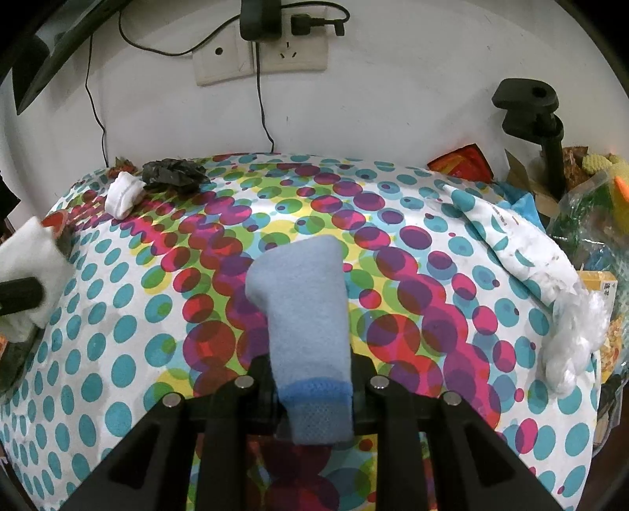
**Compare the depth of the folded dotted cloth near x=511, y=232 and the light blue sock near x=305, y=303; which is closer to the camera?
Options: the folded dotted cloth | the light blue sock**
the light blue sock

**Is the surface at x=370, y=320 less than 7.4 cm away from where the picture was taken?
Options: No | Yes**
No

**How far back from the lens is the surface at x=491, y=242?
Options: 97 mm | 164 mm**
164 mm

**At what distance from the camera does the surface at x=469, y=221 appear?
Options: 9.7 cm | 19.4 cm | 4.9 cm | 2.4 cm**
19.4 cm

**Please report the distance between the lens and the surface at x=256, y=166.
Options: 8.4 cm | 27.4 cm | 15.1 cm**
27.4 cm

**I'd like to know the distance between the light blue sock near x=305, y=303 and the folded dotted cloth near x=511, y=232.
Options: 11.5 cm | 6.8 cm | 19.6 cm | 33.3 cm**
19.6 cm

